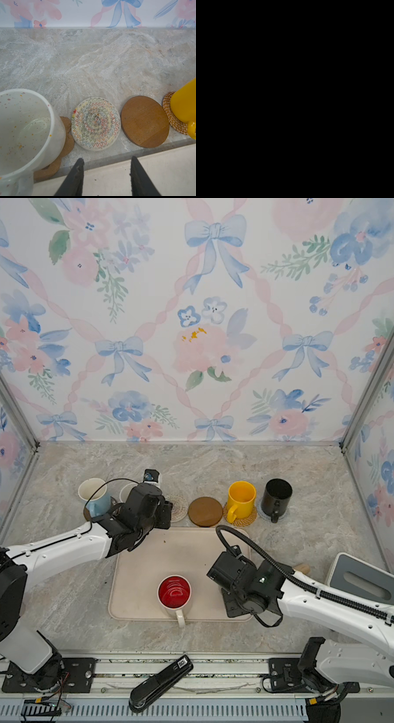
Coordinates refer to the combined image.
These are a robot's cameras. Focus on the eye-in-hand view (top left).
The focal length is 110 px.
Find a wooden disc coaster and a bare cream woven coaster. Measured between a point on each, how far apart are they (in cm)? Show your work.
Wooden disc coaster: at (144, 121), depth ≈ 24.0 cm
Bare cream woven coaster: at (96, 123), depth ≈ 22.8 cm
Offset in the image plane ≈ 10.4 cm
Depth offset = 24.0 − 22.8 = 1.2 cm
Straight-line distance = √(offset in the image plane² + depth offset²) = √(10.4² + 1.2²) = 10.5 cm
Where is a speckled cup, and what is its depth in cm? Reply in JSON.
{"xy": [7, 132], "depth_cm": 17.0}
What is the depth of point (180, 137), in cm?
24.7
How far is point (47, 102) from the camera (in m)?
0.14
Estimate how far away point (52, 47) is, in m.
0.31
